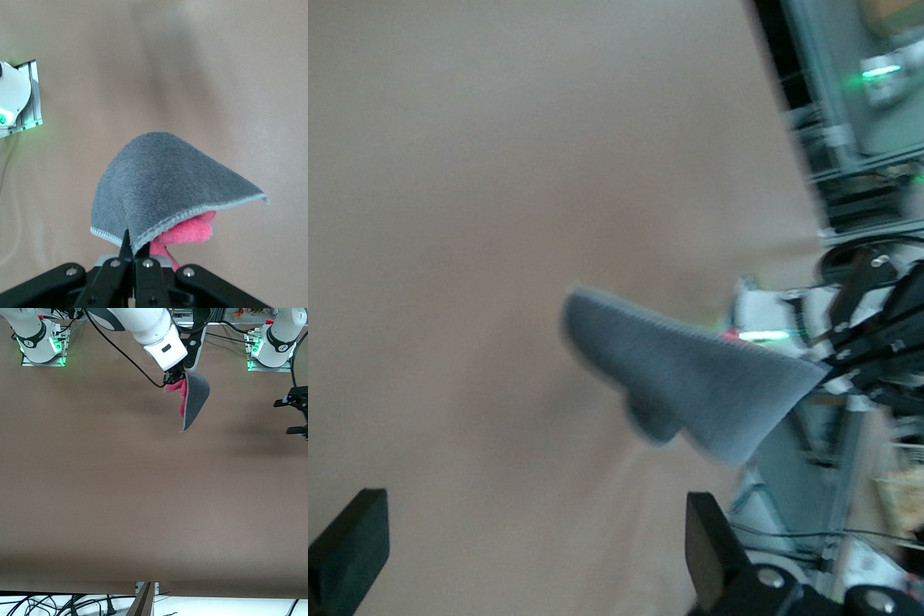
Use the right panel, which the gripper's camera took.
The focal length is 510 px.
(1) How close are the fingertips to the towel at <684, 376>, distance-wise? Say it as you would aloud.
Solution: two hundred fifty-five millimetres
